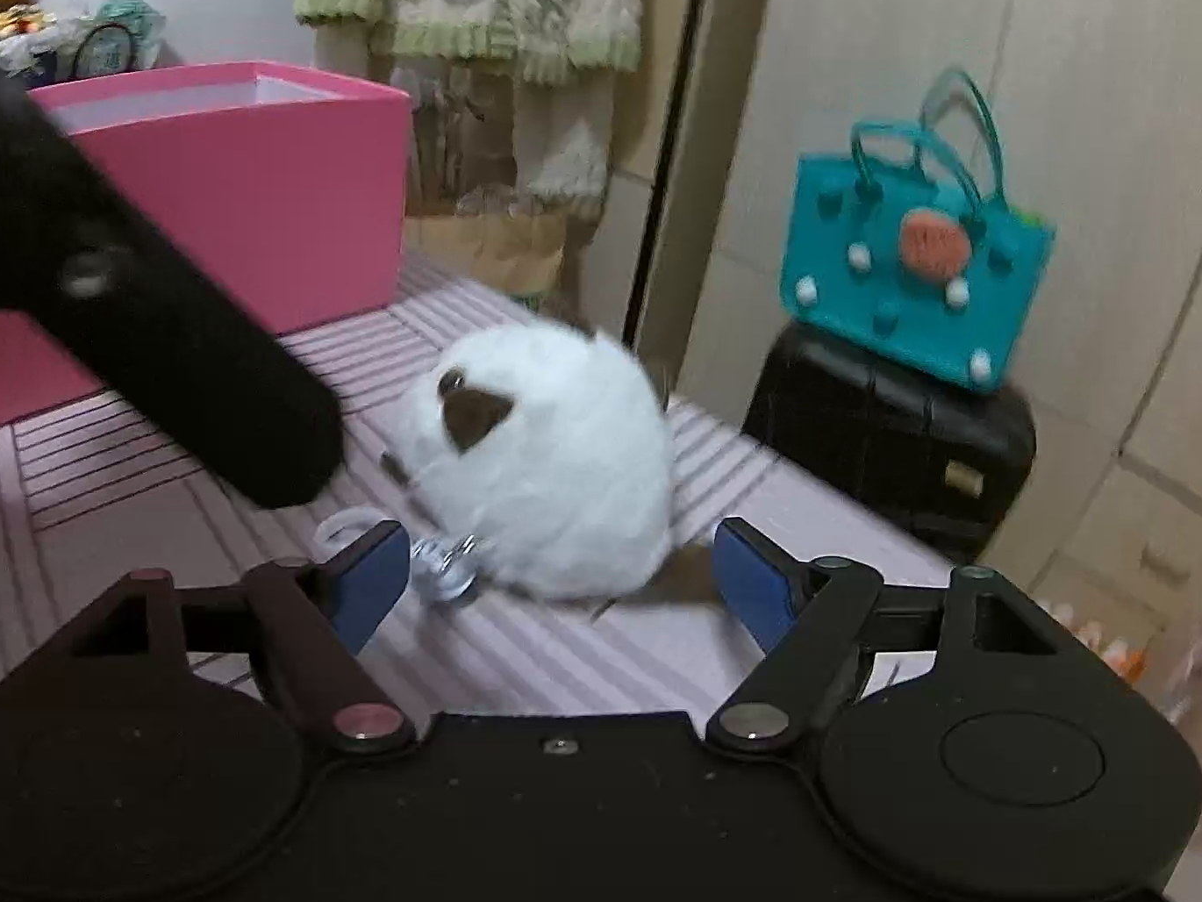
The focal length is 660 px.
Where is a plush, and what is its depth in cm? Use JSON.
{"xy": [533, 440], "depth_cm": 16.5}
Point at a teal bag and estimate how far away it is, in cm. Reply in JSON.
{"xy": [923, 269], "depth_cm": 61.5}
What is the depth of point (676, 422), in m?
0.281
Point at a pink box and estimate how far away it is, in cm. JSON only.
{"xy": [270, 171], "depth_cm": 24.4}
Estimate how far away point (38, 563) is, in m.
0.151
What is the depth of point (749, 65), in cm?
109.1
